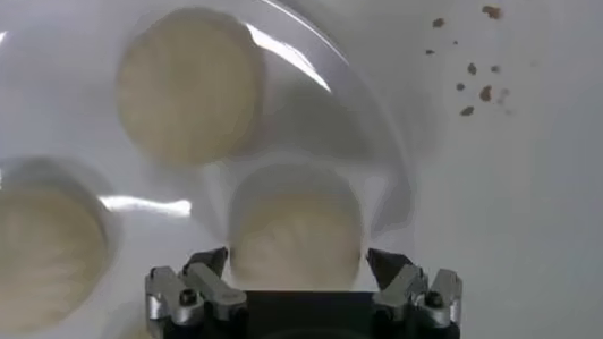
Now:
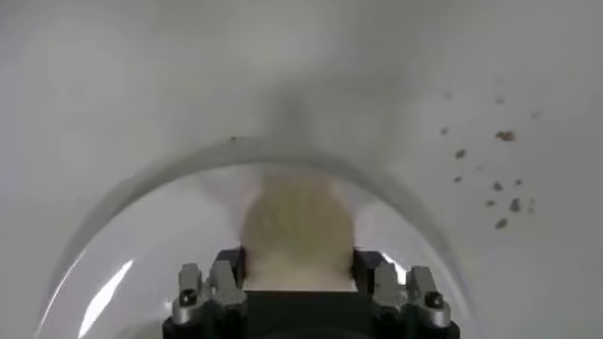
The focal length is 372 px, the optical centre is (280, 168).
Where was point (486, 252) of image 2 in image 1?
[446, 145]
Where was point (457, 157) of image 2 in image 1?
[434, 25]
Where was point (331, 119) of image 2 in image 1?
out of view
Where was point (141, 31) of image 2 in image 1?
out of view
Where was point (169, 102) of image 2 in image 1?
out of view
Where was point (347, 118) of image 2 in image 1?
out of view
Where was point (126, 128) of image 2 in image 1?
out of view
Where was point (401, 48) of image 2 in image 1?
out of view
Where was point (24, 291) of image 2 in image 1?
out of view
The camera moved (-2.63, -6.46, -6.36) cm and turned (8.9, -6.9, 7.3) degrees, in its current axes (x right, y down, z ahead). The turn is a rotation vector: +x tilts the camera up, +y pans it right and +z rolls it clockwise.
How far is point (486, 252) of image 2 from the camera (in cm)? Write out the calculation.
Same point in image 1: (446, 145)
Lens distortion: small
Corrected for the turn = (446, 145) rotated by (-8.9, 6.9, -7.3) degrees = (502, 178)
Shift in y = 178 - 252 = -74 px
Pixels from centre = 178 - 168 = 10 px
Depth = (focal length · move down - pixels from centre · move ahead) / shift = (372 · (-6.46) - 10 · (-6.36)) / (-74) = (-2403.12 - (-63.6)) / (-74) = -2339.52 / (-74) = 31.6 cm
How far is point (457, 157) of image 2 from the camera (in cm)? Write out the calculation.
Same point in image 1: (434, 25)
Lens distortion: small
Corrected for the turn = (434, 25) rotated by (-8.9, 6.9, -7.3) degrees = (463, 61)
Shift in y = 61 - 157 = -96 px
Pixels from centre = 61 - 168 = -107 px
Depth = (focal length · move down - pixels from centre · move ahead) / shift = (372 · (-6.46) - (-107) · (-6.36)) / (-96) = (-2403.12 - 680.52) / (-96) = -3083.64 / (-96) = 32.1 cm
